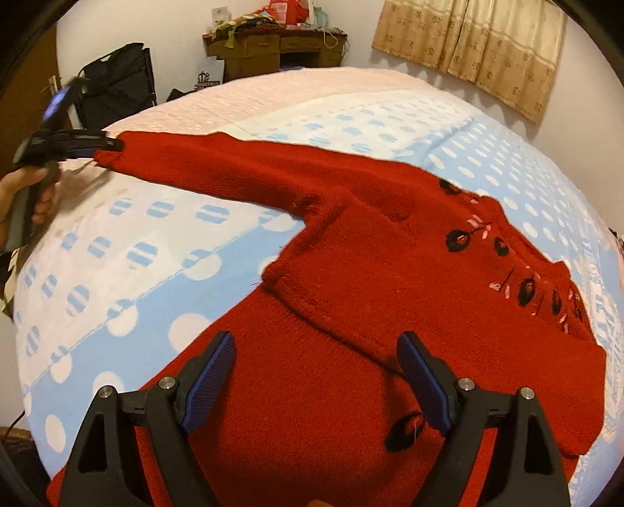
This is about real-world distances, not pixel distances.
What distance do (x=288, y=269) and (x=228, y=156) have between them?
156 mm

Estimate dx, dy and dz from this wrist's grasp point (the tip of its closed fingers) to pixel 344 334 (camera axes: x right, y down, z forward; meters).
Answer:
(0.016, 0.001, 0.003)

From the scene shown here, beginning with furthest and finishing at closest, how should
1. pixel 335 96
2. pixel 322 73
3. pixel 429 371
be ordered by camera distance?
pixel 322 73 > pixel 335 96 > pixel 429 371

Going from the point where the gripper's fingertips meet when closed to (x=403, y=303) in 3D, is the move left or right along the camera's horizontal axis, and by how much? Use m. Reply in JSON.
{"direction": "right", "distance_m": 0.058}

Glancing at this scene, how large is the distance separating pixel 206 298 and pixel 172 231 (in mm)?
76

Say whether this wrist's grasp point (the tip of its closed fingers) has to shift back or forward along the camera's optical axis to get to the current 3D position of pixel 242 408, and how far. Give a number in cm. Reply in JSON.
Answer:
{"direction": "back", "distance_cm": 2.7}

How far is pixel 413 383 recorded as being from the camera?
0.087 metres

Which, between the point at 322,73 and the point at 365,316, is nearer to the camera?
the point at 365,316

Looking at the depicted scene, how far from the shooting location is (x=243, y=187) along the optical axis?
0.205 metres

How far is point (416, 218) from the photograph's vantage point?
199mm

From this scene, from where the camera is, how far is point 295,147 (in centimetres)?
26.4

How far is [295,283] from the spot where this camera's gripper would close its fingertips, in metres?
0.033

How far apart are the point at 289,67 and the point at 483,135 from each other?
179.3 centimetres

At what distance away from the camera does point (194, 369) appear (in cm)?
7.7

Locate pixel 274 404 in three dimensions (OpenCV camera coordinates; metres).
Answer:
(-0.020, 0.068, 0.106)

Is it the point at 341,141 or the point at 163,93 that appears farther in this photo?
the point at 163,93

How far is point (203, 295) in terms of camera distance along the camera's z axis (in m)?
0.147

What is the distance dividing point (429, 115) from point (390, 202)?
0.435m

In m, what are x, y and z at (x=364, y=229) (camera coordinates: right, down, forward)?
(0.037, -0.029, 0.174)

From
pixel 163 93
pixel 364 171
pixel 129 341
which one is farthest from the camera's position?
pixel 163 93

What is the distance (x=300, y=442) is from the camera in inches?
3.73

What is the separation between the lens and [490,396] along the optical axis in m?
0.060

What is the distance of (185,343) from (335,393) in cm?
9.1

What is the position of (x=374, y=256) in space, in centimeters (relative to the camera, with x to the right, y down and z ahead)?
(4.4, -0.9, 17.0)

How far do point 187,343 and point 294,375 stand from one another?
67 mm

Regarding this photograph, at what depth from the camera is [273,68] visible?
4.176ft

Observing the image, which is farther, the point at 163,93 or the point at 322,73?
the point at 163,93
